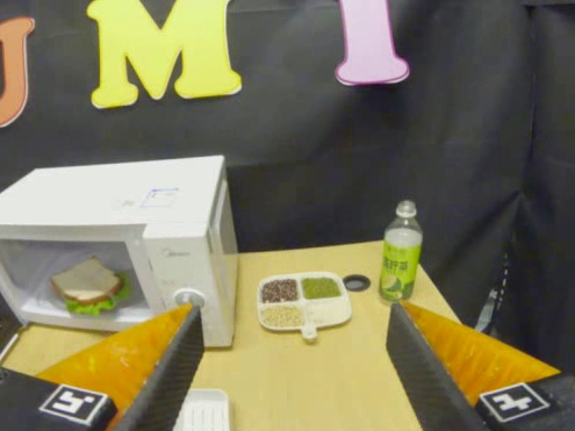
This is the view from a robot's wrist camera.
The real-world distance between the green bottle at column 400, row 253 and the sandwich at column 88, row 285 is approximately 51.6 centimetres.
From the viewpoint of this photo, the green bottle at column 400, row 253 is 55.1 centimetres away.
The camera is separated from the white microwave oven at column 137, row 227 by 44.5 centimetres.
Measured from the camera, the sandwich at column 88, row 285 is 57.0 centimetres away.
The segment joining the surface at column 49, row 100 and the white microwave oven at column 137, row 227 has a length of 55.7 centimetres.
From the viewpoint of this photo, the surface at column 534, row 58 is 68.5 centimetres away.
